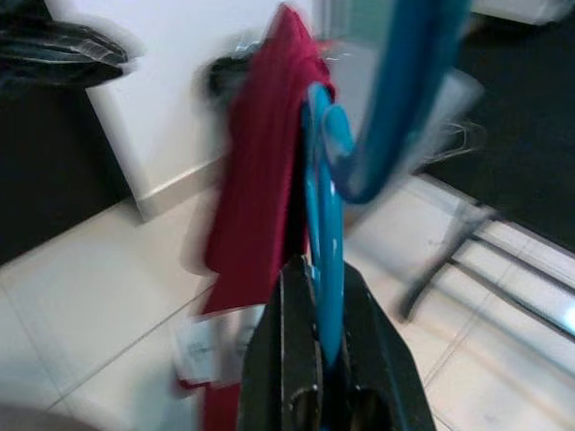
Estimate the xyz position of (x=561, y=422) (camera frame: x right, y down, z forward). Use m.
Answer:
(0.560, 0.424, 0.817)

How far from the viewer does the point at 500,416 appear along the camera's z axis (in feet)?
2.71

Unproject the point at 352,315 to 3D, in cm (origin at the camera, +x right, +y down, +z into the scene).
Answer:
(1.2, 1.9, 7.5)

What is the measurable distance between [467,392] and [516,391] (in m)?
0.10

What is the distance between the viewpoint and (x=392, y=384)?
0.212 ft

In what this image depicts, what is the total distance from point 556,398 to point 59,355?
1.12 metres

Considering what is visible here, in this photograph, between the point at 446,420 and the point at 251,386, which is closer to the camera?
the point at 251,386

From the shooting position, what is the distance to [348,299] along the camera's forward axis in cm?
7.8

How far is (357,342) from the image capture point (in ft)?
0.23

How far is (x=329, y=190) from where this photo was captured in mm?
72

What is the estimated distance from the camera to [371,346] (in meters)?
0.07

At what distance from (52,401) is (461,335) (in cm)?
94.4

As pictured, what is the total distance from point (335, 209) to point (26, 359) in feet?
3.64

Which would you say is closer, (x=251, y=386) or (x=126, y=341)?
(x=251, y=386)

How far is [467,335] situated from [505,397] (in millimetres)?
145

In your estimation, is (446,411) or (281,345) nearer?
(281,345)

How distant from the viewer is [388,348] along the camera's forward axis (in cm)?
7.1

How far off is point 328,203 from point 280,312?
0.02m

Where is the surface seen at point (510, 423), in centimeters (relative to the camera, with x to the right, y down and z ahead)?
(45.7, 42.8, 81.7)

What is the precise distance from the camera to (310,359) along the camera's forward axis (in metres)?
0.07

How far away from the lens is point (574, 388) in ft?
2.81
